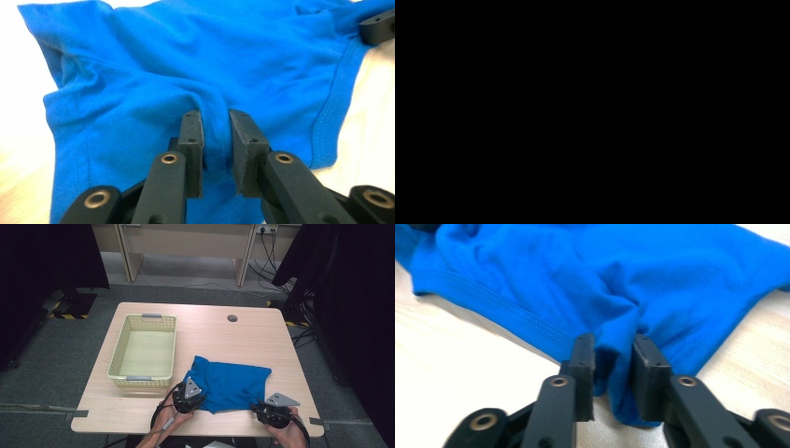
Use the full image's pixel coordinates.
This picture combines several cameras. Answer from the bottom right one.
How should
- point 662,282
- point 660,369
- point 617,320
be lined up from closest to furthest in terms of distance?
point 660,369
point 617,320
point 662,282

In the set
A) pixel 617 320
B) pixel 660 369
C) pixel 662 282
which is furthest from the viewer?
pixel 662 282

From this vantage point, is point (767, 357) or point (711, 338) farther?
point (767, 357)

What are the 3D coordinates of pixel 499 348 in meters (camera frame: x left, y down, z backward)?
(0.056, 0.008, -0.121)

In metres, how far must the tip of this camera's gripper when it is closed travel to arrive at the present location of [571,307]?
0.03

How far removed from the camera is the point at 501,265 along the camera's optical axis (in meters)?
0.12

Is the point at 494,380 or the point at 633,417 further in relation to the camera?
the point at 494,380

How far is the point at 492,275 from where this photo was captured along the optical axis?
0.12 metres

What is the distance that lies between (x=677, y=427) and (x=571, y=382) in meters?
0.04

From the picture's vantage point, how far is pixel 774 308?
0.14m

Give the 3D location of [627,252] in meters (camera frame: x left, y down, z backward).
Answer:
(-0.024, -0.056, -0.137)

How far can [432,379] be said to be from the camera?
11.2 centimetres

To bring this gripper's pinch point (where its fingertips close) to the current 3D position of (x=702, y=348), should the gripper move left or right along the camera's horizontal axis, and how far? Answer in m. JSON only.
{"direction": "right", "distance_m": 0.044}

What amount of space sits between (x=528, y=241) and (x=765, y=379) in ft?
0.53

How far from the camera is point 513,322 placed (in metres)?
0.10

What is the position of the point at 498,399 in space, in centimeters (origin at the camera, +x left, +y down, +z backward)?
(5.0, 3.3, -10.6)

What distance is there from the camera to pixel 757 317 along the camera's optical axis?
0.427ft

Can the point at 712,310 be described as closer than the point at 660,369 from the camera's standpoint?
No

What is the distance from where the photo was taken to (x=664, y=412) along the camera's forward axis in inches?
2.73

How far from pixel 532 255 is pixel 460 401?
0.09 m

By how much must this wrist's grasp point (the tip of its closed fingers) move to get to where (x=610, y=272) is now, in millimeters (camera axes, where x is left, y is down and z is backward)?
(-2, -45, -10)

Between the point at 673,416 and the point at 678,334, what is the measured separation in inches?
1.90

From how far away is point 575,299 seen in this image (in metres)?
0.11

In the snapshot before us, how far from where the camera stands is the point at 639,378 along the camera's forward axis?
7.6 cm

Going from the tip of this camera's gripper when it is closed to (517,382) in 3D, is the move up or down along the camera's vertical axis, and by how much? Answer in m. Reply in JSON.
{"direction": "down", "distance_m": 0.019}

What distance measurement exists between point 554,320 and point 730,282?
108mm

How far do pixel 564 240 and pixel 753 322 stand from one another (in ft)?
0.43
